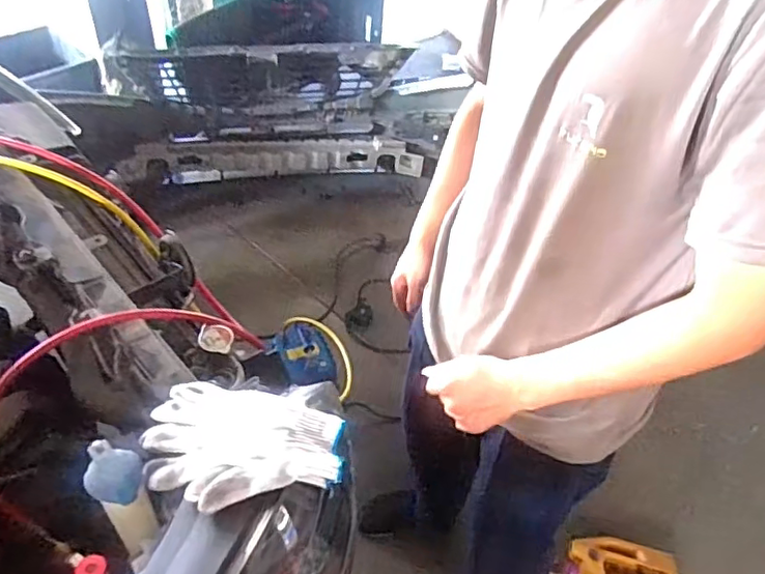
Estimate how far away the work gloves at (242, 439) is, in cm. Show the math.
Edge pixels: (140, 440), (342, 470)
Physical size ≈ 21.0 cm
Size in pixels = √((342 - 140)² + (470 - 440)²) = 204 px
Focal length ≈ 610 px
Distance = focal length × physical size / size in pixels = 610 × 21.0 / 204 = 62.8 cm
